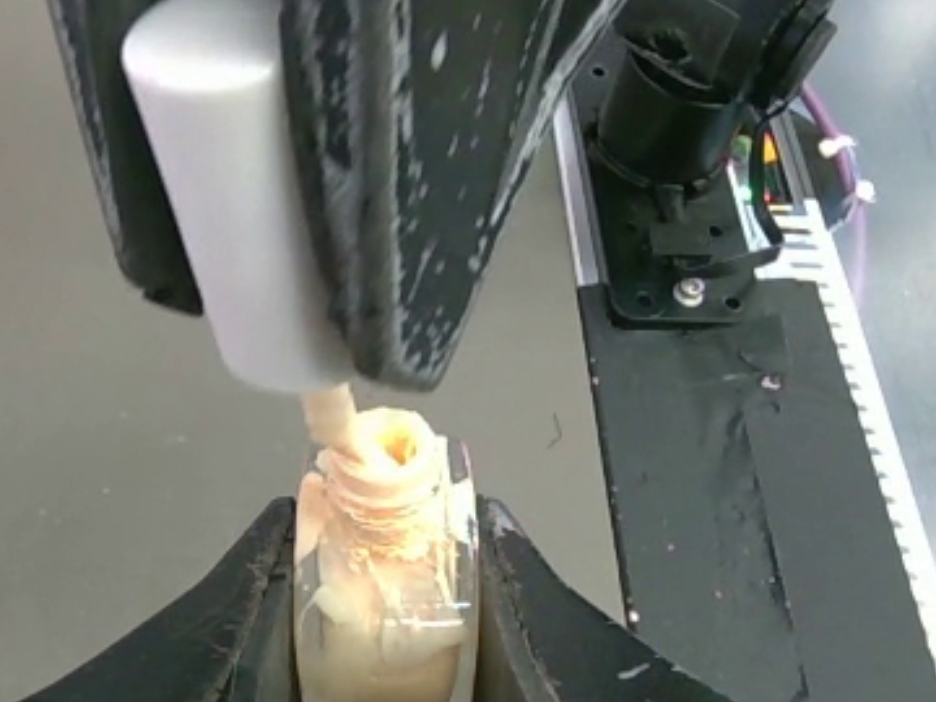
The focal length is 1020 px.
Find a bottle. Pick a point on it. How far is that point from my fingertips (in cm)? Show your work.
Where the fingertips would meet: pixel (388, 525), depth ≈ 14.9 cm
Bottle: pixel (388, 523), depth ≈ 10.9 cm
Forward = object depth − fingertip depth = 10.9 − 14.9 = -4.0 cm
Right of the fingertips ≈ 0.0 cm
Down from the fingertips ≈ -0.5 cm
Total distance = √(forward² + right² + down²) = √((-4.0)² + 0.0² + (-0.5)²) = 4.0 cm
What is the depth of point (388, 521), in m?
0.109
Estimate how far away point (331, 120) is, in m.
0.066
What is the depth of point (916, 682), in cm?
37.5
